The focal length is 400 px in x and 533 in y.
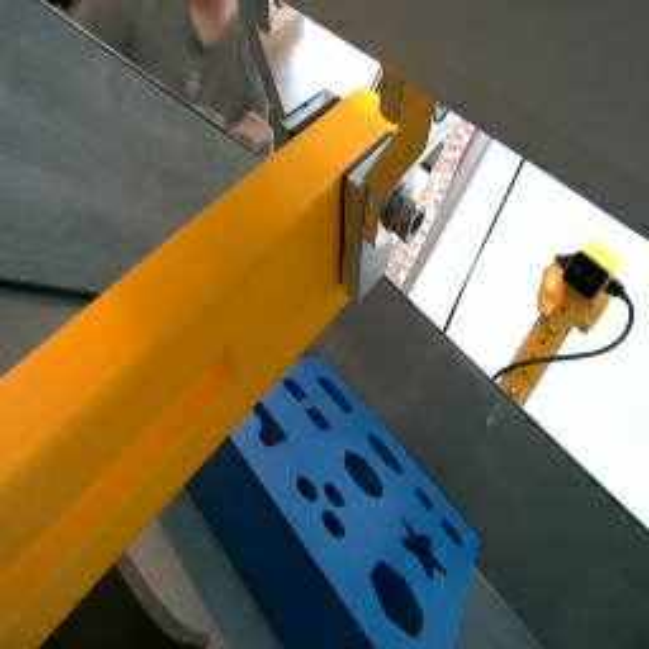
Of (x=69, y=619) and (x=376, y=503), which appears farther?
(x=376, y=503)

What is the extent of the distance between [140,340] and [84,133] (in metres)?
0.38

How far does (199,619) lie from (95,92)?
0.39 m

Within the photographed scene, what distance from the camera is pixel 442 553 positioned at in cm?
33.8

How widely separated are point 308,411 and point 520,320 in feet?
1.39

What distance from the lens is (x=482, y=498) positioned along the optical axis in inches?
19.16

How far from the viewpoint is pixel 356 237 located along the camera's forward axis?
0.409 feet

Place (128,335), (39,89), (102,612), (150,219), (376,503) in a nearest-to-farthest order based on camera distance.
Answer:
1. (128,335)
2. (102,612)
3. (376,503)
4. (39,89)
5. (150,219)

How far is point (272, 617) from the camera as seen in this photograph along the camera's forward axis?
253 millimetres

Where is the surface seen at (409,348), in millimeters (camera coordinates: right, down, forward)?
(128, 25, 551)

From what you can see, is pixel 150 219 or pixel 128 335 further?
pixel 150 219

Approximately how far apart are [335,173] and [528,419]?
466 mm

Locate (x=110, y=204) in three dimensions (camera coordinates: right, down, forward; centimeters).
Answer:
(-21.0, -9.2, 39.8)

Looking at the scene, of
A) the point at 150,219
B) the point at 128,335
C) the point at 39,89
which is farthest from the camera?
the point at 150,219

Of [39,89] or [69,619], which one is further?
[39,89]

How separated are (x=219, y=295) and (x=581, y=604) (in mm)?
519

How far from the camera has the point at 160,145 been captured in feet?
1.53

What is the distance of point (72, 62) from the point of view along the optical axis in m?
0.38

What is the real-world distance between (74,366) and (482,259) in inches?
24.94

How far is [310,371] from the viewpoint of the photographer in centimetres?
44.0

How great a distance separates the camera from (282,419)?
0.33m

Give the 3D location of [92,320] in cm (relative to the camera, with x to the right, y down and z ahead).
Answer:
(-5.4, -0.1, 9.5)

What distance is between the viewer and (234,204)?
113 millimetres
